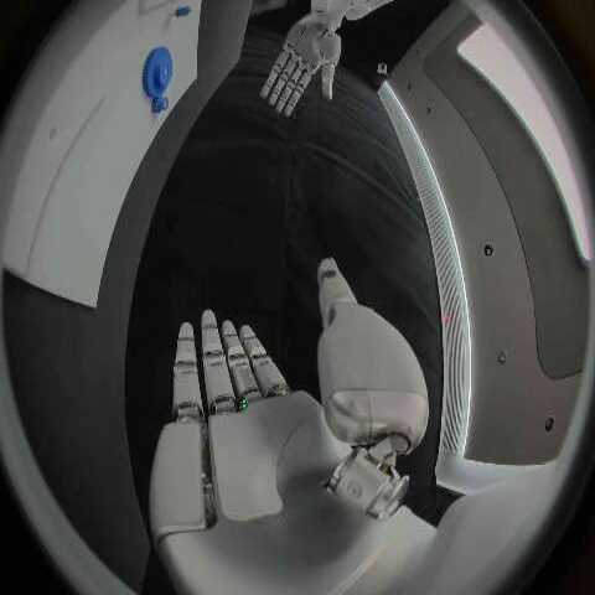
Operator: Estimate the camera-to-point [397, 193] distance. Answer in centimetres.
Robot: It's about 110.0cm away.
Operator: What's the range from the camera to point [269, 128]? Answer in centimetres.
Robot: 76.1cm or so.
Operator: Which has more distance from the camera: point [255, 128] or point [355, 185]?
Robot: I'd go with point [355, 185].
